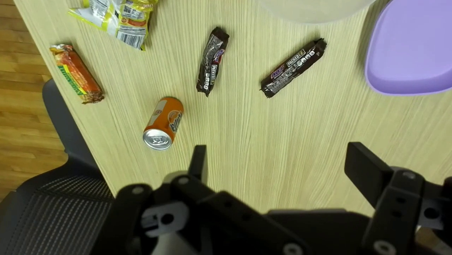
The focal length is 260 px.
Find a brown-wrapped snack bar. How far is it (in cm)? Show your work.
Location: (297, 64)
Edge pixels: (262, 90), (325, 42)
Size in the image = √((325 - 262)² + (90 - 42)²) = 79 px
Actual size ≈ 13.3 cm
Depth = focal length × actual size / size in the image = 260 × 13.3 / 79 = 43.8 cm
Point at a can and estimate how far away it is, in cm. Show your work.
Location: (160, 130)
Edge pixels: (150, 118), (178, 128)
Size in the image = √((178 - 150)² + (128 - 118)²) = 30 px
Actual size ≈ 5.4 cm
Depth = focal length × actual size / size in the image = 260 × 5.4 / 30 = 46.8 cm
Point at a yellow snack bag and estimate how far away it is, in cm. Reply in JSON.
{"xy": [118, 16], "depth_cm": 39.0}
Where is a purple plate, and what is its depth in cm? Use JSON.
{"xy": [408, 61], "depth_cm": 45.0}
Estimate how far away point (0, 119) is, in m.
1.62
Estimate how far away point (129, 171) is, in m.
0.70
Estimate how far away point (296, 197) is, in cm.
71.6
